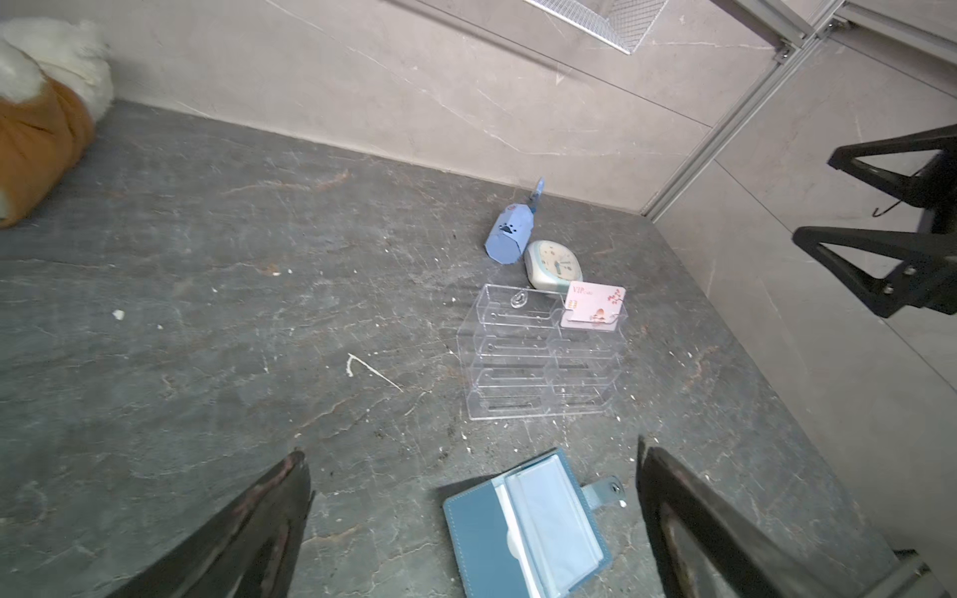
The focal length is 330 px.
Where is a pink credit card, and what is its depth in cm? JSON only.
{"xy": [593, 302], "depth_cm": 42.0}
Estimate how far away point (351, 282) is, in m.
0.417
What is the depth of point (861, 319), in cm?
57.8
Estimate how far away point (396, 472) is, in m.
0.311
